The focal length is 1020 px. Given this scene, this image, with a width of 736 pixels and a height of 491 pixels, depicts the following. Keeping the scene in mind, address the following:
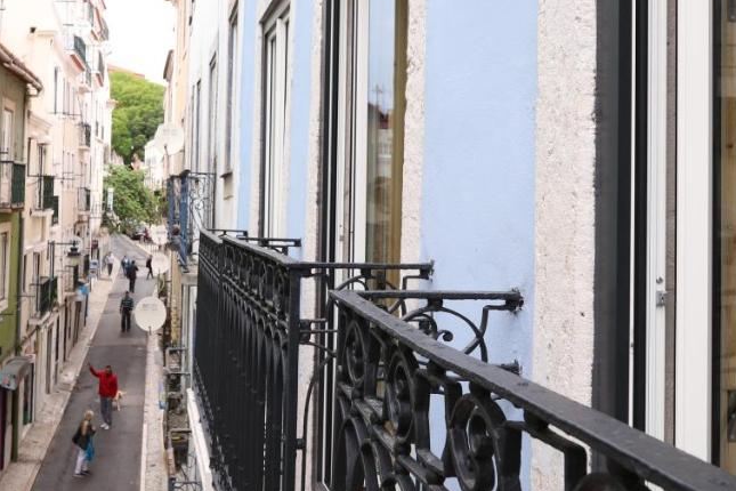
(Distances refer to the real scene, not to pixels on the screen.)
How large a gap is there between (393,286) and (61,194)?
119 feet

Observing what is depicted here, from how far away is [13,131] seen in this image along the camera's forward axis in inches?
939

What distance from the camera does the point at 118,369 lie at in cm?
3644

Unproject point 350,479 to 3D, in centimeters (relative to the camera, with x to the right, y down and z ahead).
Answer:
(-4, 53, 236)

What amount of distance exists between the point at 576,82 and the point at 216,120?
10153 mm

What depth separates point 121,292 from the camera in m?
61.3

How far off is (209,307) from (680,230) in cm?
481

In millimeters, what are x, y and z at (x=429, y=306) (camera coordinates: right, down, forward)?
(150, 148, 2559)

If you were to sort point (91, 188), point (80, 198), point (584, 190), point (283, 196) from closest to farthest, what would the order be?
point (584, 190) < point (283, 196) < point (80, 198) < point (91, 188)

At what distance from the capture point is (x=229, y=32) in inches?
401

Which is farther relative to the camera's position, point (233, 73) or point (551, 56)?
point (233, 73)

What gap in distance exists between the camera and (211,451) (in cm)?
593

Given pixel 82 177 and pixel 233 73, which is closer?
pixel 233 73

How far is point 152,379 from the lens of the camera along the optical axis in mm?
35124

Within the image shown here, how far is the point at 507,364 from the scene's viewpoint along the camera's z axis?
96.4 inches

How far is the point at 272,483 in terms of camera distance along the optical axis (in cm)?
346

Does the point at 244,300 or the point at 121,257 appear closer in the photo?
the point at 244,300

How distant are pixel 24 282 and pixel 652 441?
86.8ft

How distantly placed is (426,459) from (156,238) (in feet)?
224

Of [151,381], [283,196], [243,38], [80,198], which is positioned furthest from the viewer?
[80,198]

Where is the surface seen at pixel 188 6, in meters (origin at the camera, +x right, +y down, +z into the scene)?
(-4.30, -5.74, 23.79)

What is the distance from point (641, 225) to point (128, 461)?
24.7 m

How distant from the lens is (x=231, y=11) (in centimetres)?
979
